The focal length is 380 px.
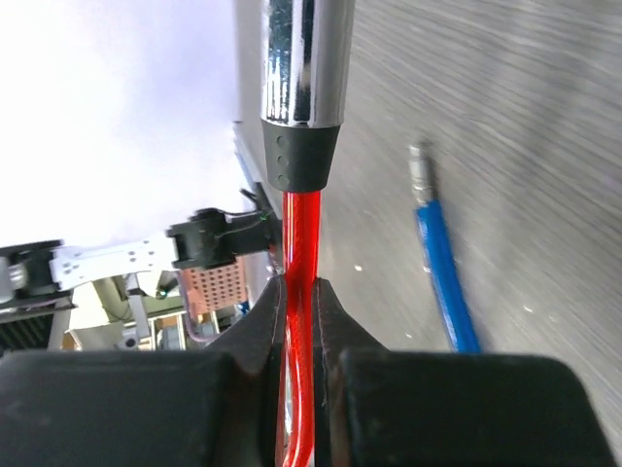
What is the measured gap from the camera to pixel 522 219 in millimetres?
157

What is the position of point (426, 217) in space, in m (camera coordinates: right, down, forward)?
(0.065, -0.011, 0.206)

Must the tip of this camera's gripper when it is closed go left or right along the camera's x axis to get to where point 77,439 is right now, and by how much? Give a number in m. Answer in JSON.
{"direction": "left", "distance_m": 0.016}

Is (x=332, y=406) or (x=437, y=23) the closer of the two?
(x=332, y=406)

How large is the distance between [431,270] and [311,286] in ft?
0.339

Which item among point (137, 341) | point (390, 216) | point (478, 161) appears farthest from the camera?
point (137, 341)

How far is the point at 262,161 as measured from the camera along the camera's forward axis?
618 mm

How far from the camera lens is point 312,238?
12.8 centimetres

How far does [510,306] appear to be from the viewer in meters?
0.171

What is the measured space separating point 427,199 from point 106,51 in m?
0.677

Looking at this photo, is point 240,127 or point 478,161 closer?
point 478,161

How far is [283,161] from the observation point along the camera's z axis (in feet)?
0.359

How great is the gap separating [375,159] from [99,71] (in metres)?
0.627

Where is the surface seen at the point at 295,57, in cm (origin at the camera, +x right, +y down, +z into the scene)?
(-0.2, -4.5, 9.4)

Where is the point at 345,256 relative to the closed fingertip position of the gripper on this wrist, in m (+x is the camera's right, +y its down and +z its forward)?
(0.039, -0.001, 0.204)

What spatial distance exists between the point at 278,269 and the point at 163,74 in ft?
1.395

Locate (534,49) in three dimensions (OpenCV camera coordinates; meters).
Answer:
(0.083, -0.069, 0.138)

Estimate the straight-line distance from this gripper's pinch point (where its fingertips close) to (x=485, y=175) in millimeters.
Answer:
98

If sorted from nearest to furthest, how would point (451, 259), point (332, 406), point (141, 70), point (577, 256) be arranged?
1. point (332, 406)
2. point (577, 256)
3. point (451, 259)
4. point (141, 70)

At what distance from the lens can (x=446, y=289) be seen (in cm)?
20.1

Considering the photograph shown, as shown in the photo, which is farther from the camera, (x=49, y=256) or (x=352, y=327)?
(x=49, y=256)

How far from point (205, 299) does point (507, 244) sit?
1.010 m

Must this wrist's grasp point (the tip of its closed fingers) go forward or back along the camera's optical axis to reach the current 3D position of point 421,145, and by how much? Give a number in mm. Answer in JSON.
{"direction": "forward", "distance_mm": 63}

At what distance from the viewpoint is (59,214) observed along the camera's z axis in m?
0.822

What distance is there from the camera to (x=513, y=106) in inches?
5.91

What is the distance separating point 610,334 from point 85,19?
77.5 cm

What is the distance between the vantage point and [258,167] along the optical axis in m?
0.663
